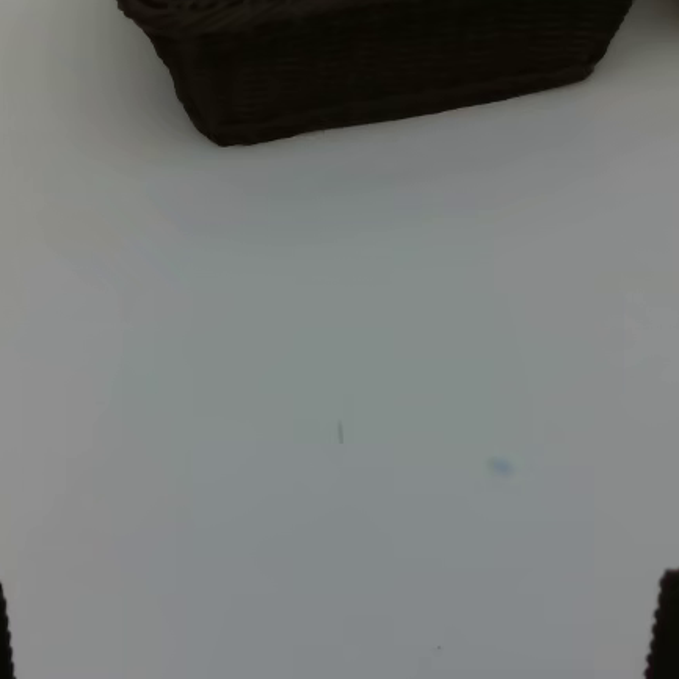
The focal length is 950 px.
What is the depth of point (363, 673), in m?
0.376
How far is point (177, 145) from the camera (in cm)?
55.0
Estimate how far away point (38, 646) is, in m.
0.383
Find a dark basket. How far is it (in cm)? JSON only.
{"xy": [388, 63], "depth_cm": 51.4}
